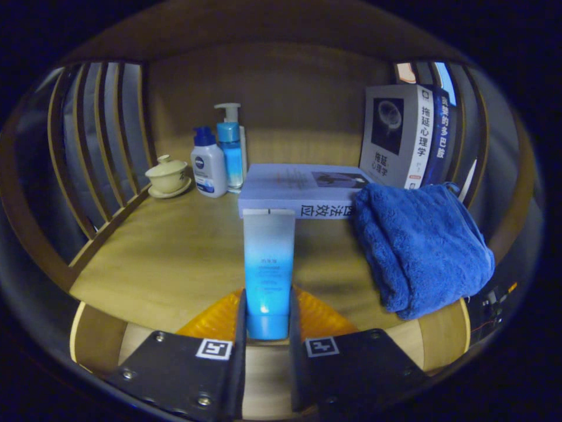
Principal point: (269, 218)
> Compute the position of the blue-and-white squeeze tube relative to the camera in meters. Axis convention: x right, y down, z forward.
(0.000, 0.034, 0.123)
> Identify the blue pump bottle and give its position relative to the camera as x, y, z in meters, using the axes x right, y down, z forward.
(-0.063, -0.137, 0.292)
> In meters, what is the displacement from the camera's optical center to the book? Use the axes x right, y down, z forward.
(0.045, -0.053, 0.283)
